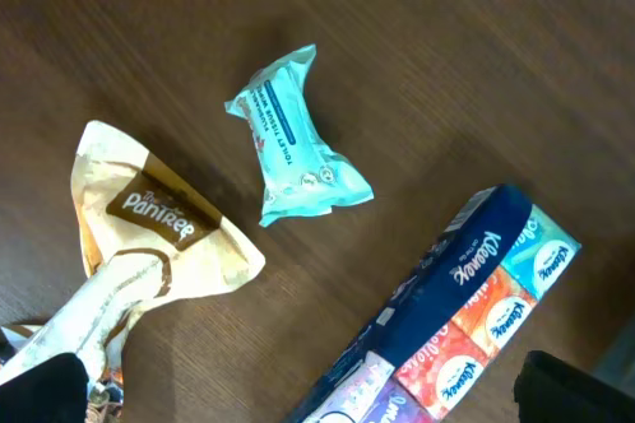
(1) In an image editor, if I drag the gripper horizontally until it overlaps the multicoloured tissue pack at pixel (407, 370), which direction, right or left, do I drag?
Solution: right
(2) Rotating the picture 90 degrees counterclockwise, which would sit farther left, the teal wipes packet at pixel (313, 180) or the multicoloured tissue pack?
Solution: the teal wipes packet
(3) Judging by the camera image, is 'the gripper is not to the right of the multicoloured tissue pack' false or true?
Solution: true
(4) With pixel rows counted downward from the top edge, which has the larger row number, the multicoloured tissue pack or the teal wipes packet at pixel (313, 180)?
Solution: the multicoloured tissue pack
